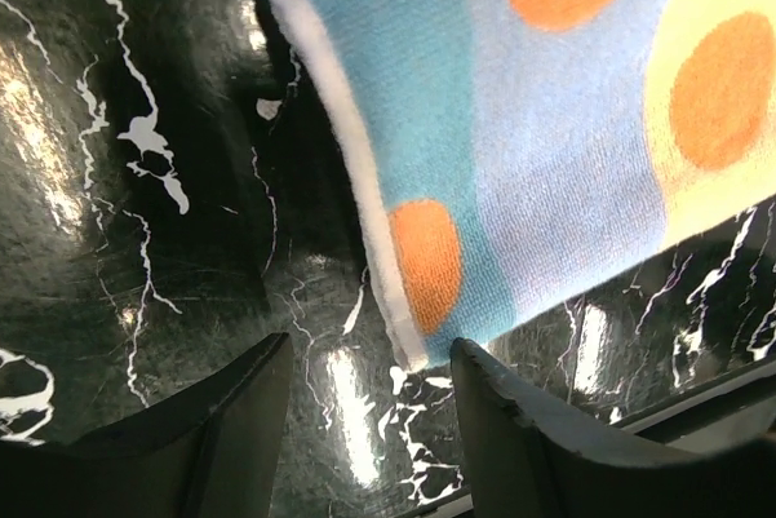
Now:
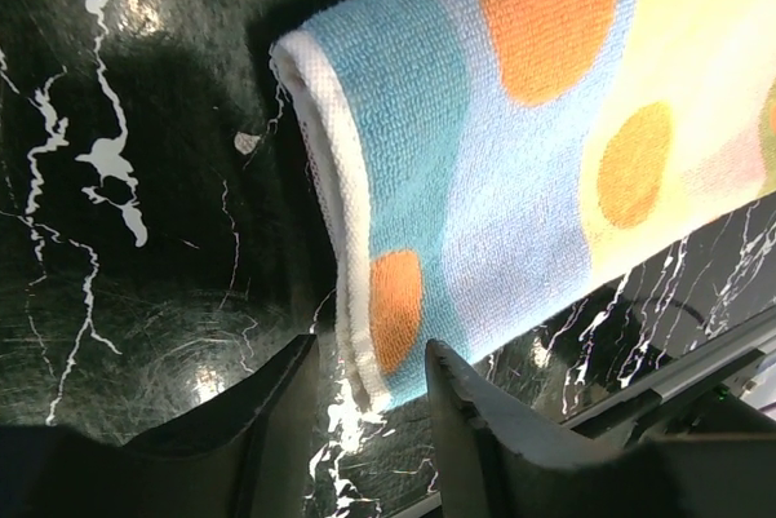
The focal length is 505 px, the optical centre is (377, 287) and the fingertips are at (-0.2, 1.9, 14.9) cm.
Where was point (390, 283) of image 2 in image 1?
[416, 236]
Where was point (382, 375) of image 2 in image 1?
[421, 336]
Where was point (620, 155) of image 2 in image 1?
[699, 83]
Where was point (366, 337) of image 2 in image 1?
[399, 296]
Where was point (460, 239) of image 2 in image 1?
[497, 189]
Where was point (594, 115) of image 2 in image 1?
[651, 36]
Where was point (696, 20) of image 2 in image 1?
out of view
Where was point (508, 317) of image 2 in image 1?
[559, 274]
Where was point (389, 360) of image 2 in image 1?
[428, 321]
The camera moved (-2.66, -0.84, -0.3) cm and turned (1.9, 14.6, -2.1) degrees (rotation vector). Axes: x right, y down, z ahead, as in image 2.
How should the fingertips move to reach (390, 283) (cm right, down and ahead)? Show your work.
Match in image 1: (416, 236)
Lens distortion: small
Corrected for the turn = (416, 236) rotated by (-1.9, -14.6, 2.1) degrees = (288, 252)
Disparity in x = 288 - 390 = -102 px
Pixels from centre = 288 - 377 = -89 px
Depth = (focal length · move right - pixels from centre · move ahead) / disparity = (505 · (-2.66) - (-89) · (-0.3)) / (-102) = (-1343.3 - 26.7) / (-102) = -1370 / (-102) = 13.4 cm
Right of the camera = (x - centre x) · depth / focal length = (390 - 377) · 13.4 / 505 = 0.3 cm
Down from the camera = (y - centre y) · depth / focal length = (283 - 287) · 13.4 / 505 = -0.1 cm
From the fingertips = (right, down, depth) - fingertips = (0.3, -0.1, 13.4) - (-0.2, 1.9, 14.9) = (0.5, -2.0, -1.5) cm
Between the fingers? no
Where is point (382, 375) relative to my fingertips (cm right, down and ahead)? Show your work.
Match in image 1: (421, 336)
Lens distortion: small
Corrected for the turn = (421, 336) rotated by (-1.9, -14.6, 2.1) degrees = (289, 353)
Disparity in x = 289 - 382 = -93 px
Pixels from centre = 289 - 377 = -88 px
Depth = (focal length · move right - pixels from centre · move ahead) / disparity = (505 · (-2.66) - (-88) · (-0.3)) / (-93) = (-1343.3 - 26.4) / (-93) = -1369.7 / (-93) = 14.7 cm
Right of the camera = (x - centre x) · depth / focal length = (382 - 377) · 14.7 / 505 = 0.1 cm
Down from the camera = (y - centre y) · depth / focal length = (375 - 287) · 14.7 / 505 = 2.6 cm
From the fingertips = (right, down, depth) - fingertips = (0.1, 2.6, 14.7) - (-0.2, 1.9, 14.9) = (0.3, 0.7, -0.2) cm
Between the fingers? yes
